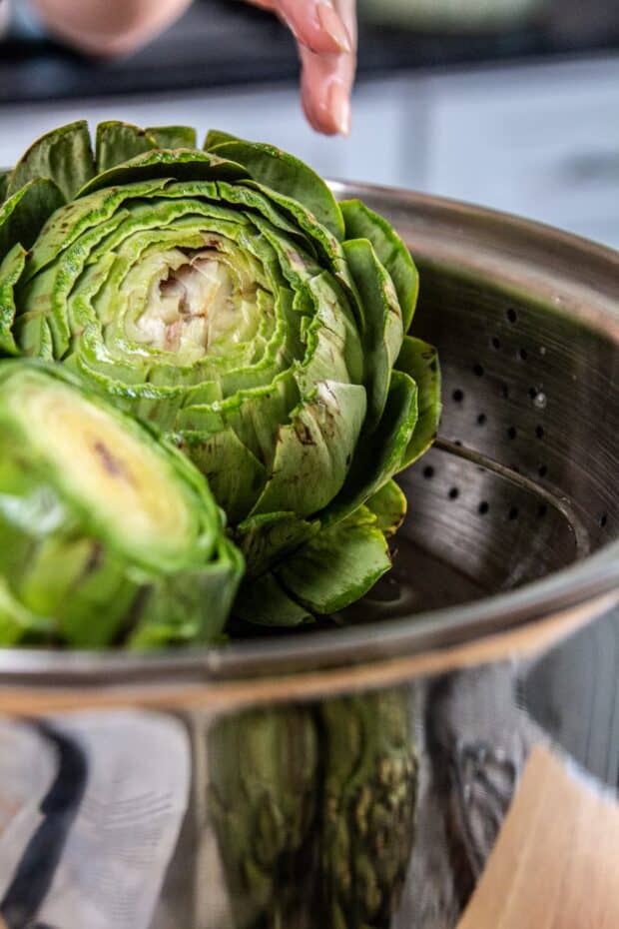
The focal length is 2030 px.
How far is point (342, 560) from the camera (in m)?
0.521
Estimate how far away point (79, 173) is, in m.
0.535
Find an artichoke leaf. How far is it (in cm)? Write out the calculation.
Position in the image: (375, 325)
Endpoints: (365, 239), (375, 425)
Size in the image = √((375 − 365)² + (425 − 239)²) = 186 px
Physical size ≈ 4.8 cm
Distance = focal length × physical size ÷ size in the image = 2030 × 4.8 ÷ 186 = 52.4 cm
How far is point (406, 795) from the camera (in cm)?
40.8
